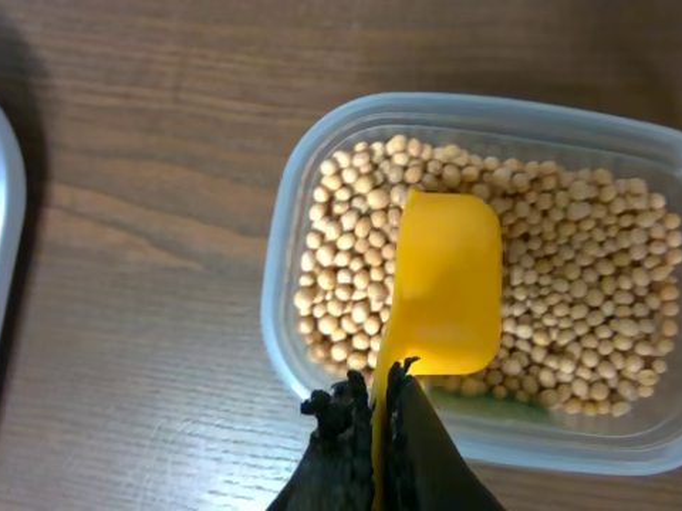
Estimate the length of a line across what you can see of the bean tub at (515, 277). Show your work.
True size ≈ 12.2 cm
Edges: (489, 462), (540, 105)
Size in pixels = √((540 - 489)² + (462 - 105)²) = 361 px
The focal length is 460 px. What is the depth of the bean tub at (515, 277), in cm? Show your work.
Distance = focal length × true size / size in pixels = 460 × 12.2 / 361 = 15.5 cm
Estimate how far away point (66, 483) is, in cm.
23.5
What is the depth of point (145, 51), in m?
0.24
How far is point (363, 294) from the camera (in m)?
0.17
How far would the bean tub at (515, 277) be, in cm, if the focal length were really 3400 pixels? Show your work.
Distance = focal length × true size / size in pixels = 3400 × 12.2 / 361 = 114.9 cm
